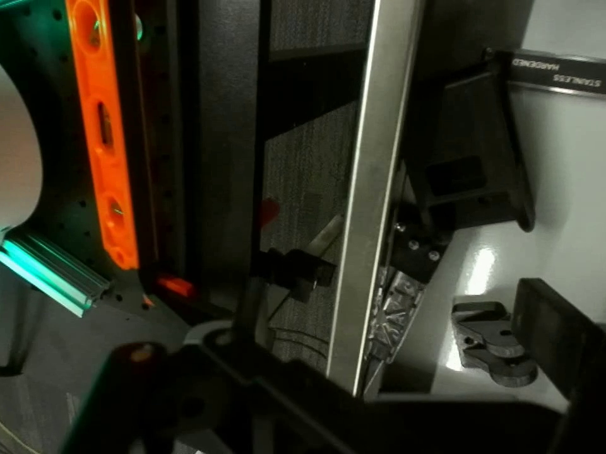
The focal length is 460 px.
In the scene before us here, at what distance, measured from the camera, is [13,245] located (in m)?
0.359

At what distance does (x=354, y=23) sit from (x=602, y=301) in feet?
2.977

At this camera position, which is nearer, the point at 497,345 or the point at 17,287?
the point at 497,345

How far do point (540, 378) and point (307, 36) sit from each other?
0.958 m

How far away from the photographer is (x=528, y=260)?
0.256 meters

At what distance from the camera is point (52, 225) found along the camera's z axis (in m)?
0.367

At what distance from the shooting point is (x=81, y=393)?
18.61 inches

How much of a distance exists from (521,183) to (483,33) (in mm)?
77

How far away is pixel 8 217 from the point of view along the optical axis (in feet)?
1.048

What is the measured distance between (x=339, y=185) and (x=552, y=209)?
0.940 meters

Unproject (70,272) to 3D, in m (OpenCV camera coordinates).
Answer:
(-0.179, 0.035, 0.358)

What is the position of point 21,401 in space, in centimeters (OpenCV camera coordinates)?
(-135.5, 84.3, 223.2)

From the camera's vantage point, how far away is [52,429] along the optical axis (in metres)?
2.217

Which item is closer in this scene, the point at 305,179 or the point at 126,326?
the point at 126,326

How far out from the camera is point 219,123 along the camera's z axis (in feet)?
0.953

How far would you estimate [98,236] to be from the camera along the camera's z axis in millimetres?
354

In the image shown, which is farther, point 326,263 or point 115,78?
point 326,263

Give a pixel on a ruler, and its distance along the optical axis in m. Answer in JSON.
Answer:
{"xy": [581, 75], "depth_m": 0.210}
